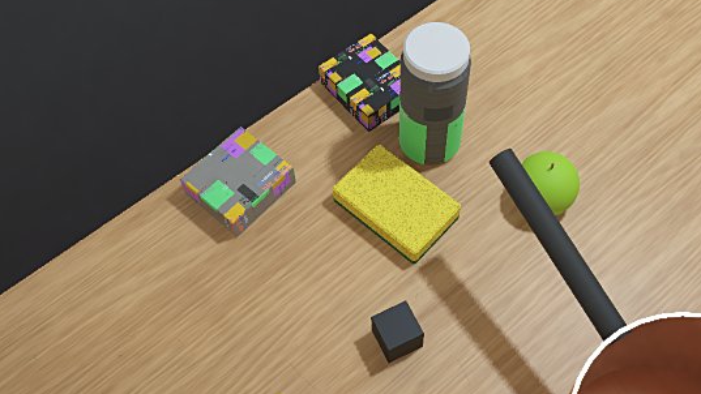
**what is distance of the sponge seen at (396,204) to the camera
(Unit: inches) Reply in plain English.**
From the viewpoint of this photo, the sponge seen at (396,204) is 30.8 inches away.

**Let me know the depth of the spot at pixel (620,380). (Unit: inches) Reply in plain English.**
The spot at pixel (620,380) has a depth from the camera of 28.1 inches.

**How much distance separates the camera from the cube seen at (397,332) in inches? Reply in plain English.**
Along the camera's viewing axis, the cube seen at (397,332) is 28.1 inches out.

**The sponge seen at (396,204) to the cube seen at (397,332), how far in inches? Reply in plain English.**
The actual distance between the sponge seen at (396,204) and the cube seen at (397,332) is close to 5.1 inches.

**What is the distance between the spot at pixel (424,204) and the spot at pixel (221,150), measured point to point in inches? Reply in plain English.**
The distance from the spot at pixel (424,204) to the spot at pixel (221,150) is 8.0 inches.

